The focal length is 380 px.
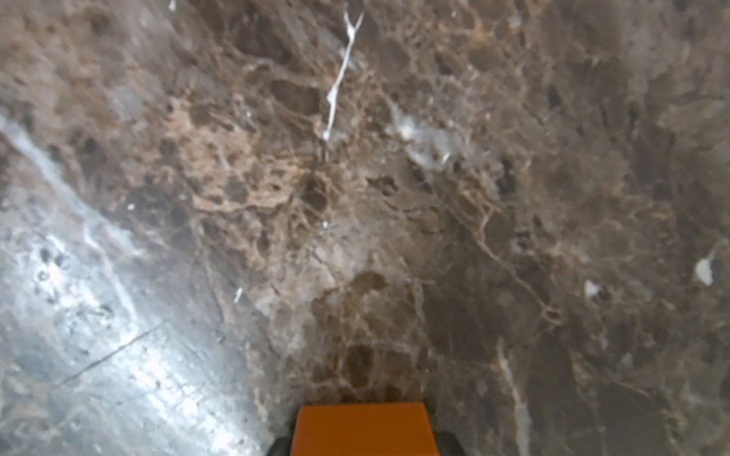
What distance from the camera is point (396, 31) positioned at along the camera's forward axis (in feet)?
0.28

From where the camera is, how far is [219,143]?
0.281 ft

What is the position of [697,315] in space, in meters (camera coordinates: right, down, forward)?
(0.089, 0.022, 0.102)

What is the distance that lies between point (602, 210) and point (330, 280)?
0.226 ft

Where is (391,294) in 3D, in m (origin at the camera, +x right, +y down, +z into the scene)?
(0.006, 0.015, 0.094)

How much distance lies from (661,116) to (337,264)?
0.277 feet

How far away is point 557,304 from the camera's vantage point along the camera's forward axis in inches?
3.87

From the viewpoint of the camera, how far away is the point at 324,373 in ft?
0.31

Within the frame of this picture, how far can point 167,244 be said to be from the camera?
8.8 centimetres

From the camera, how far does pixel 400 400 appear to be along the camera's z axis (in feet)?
0.32

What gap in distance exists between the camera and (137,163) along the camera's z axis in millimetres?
85

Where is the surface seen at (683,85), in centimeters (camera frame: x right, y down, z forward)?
(7.6, -3.2, 9.2)

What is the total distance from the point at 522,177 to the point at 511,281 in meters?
0.02

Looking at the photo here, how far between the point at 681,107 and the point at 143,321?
137 mm

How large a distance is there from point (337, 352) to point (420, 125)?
5.5 centimetres

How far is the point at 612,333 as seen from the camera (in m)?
0.10

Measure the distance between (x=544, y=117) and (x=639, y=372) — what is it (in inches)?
2.76

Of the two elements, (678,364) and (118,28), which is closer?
(118,28)

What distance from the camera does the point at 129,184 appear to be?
8.5 centimetres
